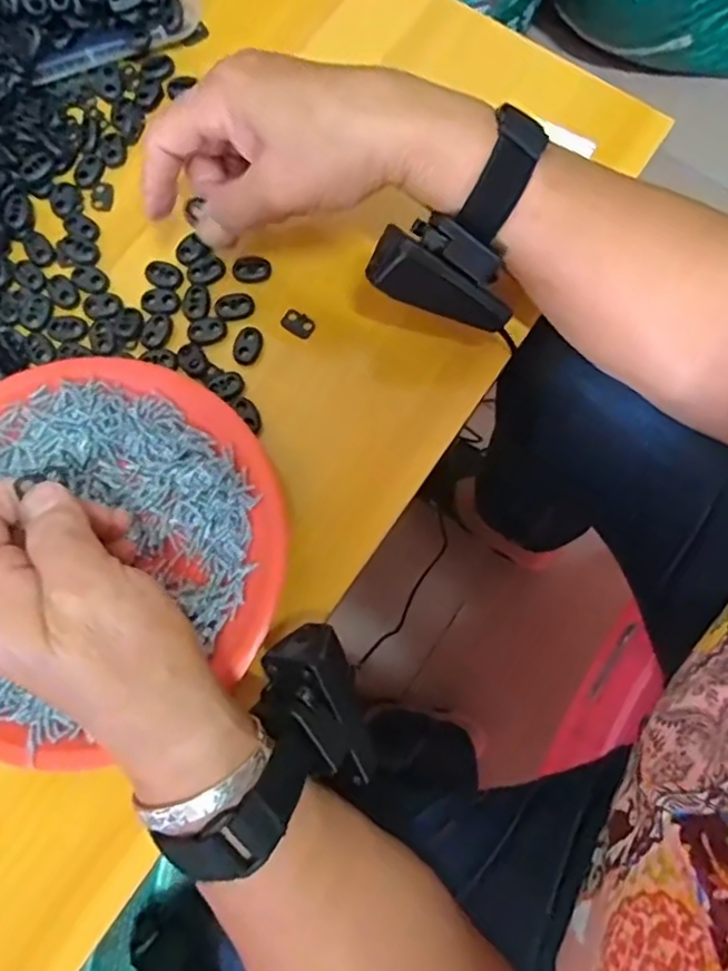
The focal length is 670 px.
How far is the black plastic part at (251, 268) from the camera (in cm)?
37.7
